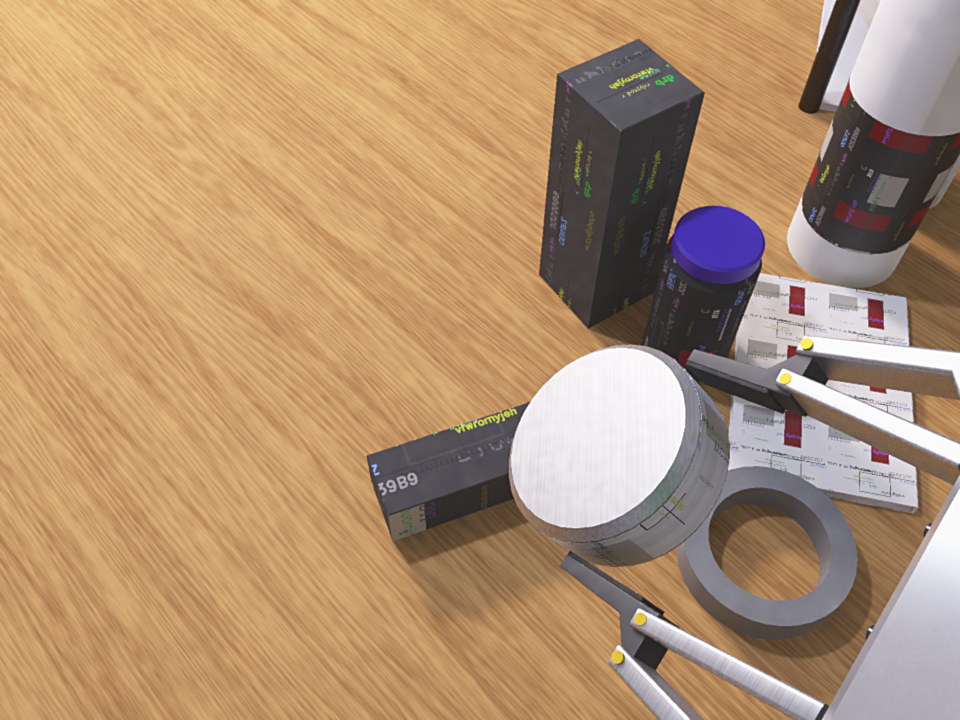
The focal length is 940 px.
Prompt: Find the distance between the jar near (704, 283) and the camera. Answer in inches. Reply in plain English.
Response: Relative to the camera, the jar near (704, 283) sits at a depth of 23.3 in.

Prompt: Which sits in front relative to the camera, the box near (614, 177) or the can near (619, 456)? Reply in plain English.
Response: The box near (614, 177) and the can near (619, 456) differ in depth, and the closer of them is the can.

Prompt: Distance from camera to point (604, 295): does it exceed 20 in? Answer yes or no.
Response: Yes.

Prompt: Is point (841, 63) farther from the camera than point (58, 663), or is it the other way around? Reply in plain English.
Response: Between point (841, 63) and point (58, 663), the greater distance from the camera belongs to point (841, 63).

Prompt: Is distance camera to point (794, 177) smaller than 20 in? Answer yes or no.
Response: No.

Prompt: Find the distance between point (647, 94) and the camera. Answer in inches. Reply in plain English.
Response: Relative to the camera, point (647, 94) sits at a depth of 22.5 in.

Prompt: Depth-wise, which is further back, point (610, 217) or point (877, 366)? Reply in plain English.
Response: Measured from the camera, the farther of point (610, 217) and point (877, 366) is point (610, 217).

